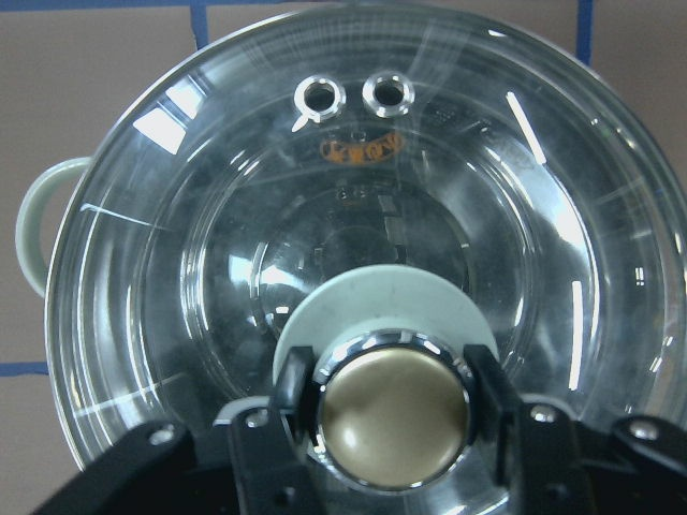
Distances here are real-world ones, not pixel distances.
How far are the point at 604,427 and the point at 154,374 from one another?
0.572 ft

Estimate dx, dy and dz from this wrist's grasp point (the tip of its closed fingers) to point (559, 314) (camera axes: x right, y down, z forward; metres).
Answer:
(0.070, -0.015, 0.039)

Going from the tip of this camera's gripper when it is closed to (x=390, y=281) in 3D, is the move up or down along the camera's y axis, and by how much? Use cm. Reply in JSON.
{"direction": "up", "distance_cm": 3.1}

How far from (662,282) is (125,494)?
0.602 ft

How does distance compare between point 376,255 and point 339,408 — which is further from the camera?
point 376,255

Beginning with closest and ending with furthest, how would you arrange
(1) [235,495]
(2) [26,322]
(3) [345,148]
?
(1) [235,495], (3) [345,148], (2) [26,322]

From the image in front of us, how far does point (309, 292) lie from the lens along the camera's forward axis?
202mm

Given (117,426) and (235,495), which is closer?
(235,495)

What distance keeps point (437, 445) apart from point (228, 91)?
140 mm

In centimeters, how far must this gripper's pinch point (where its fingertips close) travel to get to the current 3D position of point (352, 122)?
9.5

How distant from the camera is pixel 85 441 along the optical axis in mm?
182

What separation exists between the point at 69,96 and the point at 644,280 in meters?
0.332

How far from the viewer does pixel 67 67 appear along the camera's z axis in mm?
312

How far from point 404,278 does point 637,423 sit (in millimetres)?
70

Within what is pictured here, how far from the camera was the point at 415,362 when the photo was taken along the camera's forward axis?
0.129 m

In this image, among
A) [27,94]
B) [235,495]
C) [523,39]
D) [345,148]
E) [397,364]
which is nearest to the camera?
[235,495]

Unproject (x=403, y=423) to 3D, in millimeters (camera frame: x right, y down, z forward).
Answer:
(13, 43, 129)

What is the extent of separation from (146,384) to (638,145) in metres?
0.201

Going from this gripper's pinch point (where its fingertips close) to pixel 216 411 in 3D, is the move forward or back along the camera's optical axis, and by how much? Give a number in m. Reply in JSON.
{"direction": "forward", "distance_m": 0.044}

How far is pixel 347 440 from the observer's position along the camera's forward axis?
0.424 ft

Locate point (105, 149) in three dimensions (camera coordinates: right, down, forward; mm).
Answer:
(-87, -38, 177)

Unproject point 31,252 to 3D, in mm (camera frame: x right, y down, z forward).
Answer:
(-135, -1, 210)

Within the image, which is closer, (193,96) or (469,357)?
(469,357)

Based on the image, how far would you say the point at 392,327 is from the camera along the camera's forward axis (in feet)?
0.448

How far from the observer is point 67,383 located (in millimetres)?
182

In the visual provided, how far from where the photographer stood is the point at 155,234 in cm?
19.1

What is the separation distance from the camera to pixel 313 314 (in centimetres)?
15.0
